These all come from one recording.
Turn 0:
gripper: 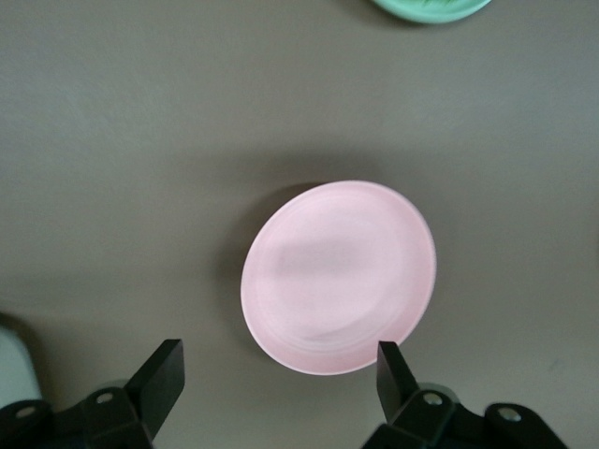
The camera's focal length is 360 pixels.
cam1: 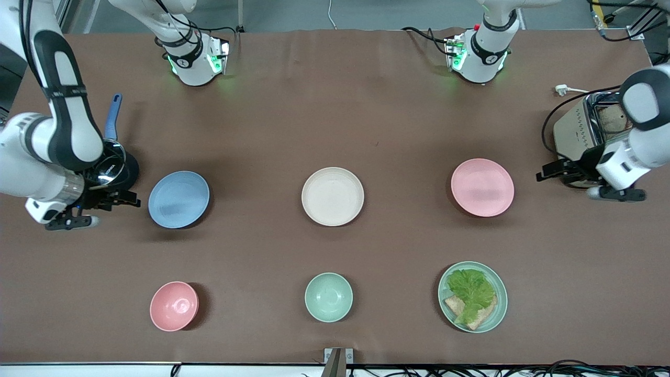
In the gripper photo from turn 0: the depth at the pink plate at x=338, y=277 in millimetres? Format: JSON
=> {"result_mm": 372}
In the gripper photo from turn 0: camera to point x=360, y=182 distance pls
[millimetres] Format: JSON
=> {"result_mm": 335}
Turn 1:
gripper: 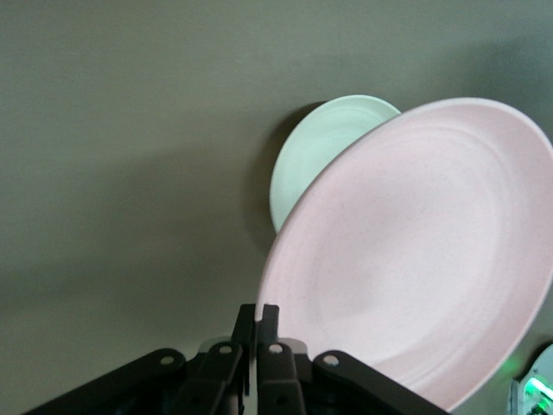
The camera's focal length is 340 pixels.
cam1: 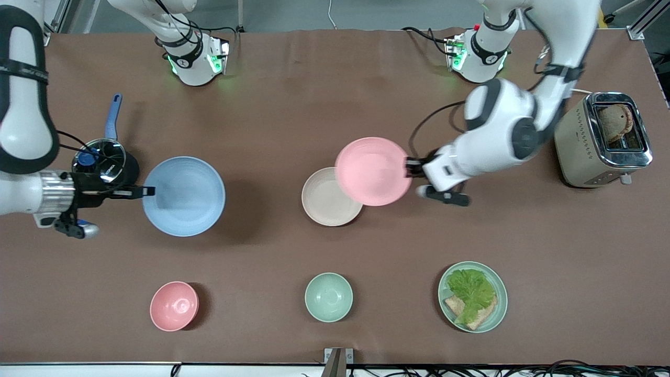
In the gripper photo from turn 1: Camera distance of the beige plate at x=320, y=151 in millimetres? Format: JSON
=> {"result_mm": 333}
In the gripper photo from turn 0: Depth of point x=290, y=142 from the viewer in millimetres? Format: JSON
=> {"result_mm": 332}
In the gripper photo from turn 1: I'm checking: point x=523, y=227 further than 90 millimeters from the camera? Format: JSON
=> {"result": true}
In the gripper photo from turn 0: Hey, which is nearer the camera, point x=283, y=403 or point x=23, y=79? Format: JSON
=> {"result": "point x=23, y=79"}
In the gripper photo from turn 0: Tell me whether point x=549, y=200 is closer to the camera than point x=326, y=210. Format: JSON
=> {"result": false}
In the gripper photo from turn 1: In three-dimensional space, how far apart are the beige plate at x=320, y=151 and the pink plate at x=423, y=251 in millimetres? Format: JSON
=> {"result_mm": 176}
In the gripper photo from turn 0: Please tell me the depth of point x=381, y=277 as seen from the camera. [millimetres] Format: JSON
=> {"result_mm": 383}
